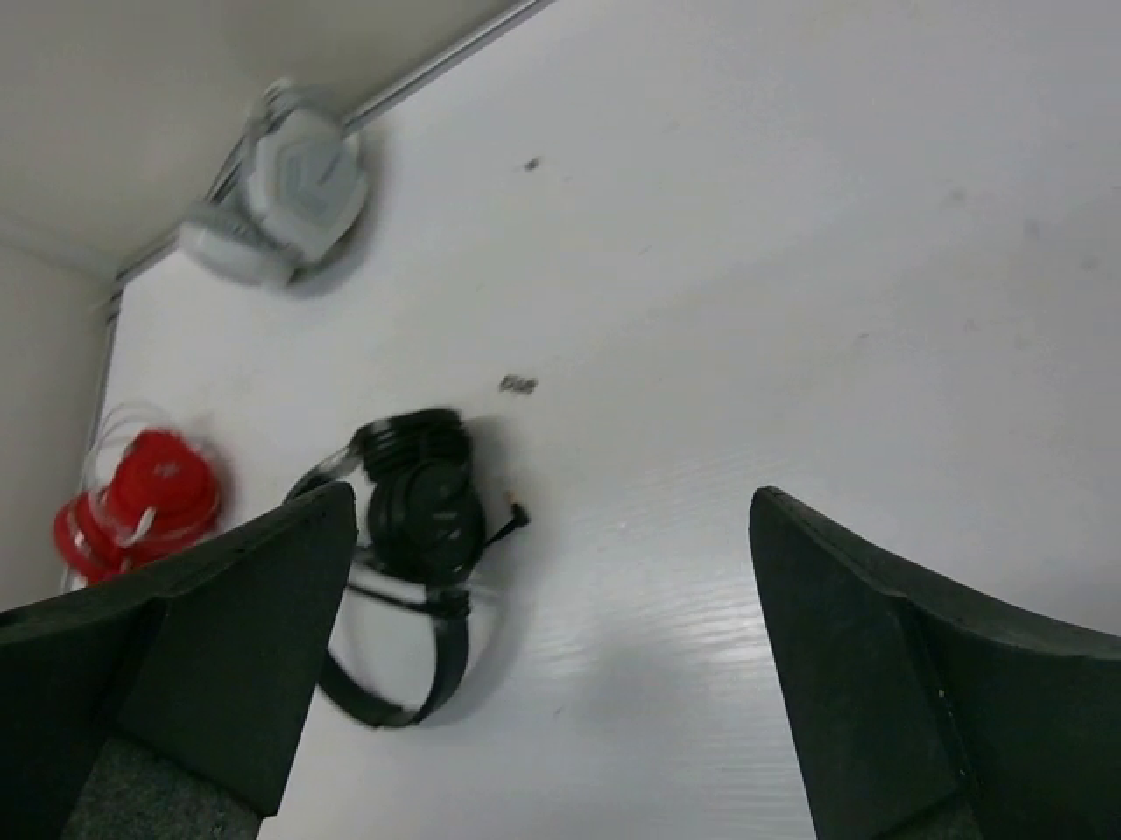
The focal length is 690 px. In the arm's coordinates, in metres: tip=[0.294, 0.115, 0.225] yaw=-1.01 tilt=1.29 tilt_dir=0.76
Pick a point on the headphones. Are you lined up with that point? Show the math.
Headphones: pixel (423, 511)
Spot straight below the gripper: (817, 591)
Error right in the image ≈ -0.186 m
Error up in the image ≈ 0.046 m
Image right, in the arm's axes = (cos(yaw), sin(yaw)) = (cos(-1.01), sin(-1.01)) = (0.532, -0.847)
Image up, in the arm's axes = (-sin(yaw), cos(yaw)) = (0.847, 0.532)
Move = error right · image right + error up · image up = -0.186 · (0.532, -0.847) + 0.046 · (0.847, 0.532) = (-0.060, 0.182) m
New position = tip + move = (0.294, 0.115) + (-0.060, 0.182) = (0.234, 0.297) m
Distance to move = √((-0.060)² + 0.182²) = 0.192 m
Lined up (within 0.02 m)? 0.192 ≥ 0.02, so no
